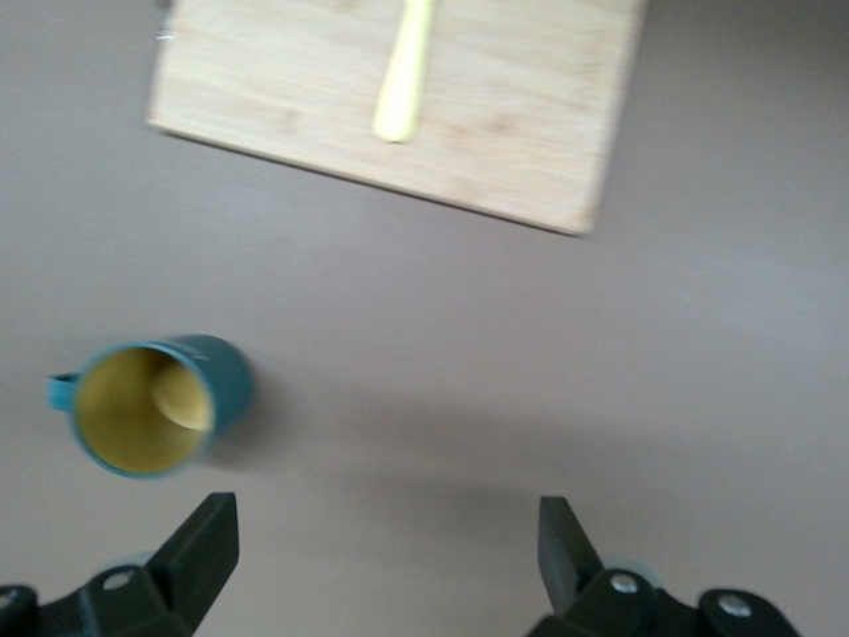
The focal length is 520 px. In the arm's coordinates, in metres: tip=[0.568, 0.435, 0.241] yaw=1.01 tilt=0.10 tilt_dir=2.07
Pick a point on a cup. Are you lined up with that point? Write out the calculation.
Cup: at (149, 405)
Where the gripper would land: (396, 387)
Error right in the image ≈ -0.181 m
Error up in the image ≈ -0.006 m
Image right, in the arm's axes = (cos(yaw), sin(yaw)) = (cos(1.01), sin(1.01)) = (0.532, 0.847)
Image up, in the arm's axes = (-sin(yaw), cos(yaw)) = (-0.847, 0.532)
Move = error right × image right + error up × image up = -0.181 × (0.532, 0.847) + (-0.006) × (-0.847, 0.532) = (-0.091, -0.156) m
New position = tip + move = (0.568, 0.435) + (-0.091, -0.156) = (0.477, 0.279) m
Length of the move = √((-0.091)² + (-0.156)²) = 0.181 m
Lined up (within 0.02 m)? 0.181 ≥ 0.02, so no
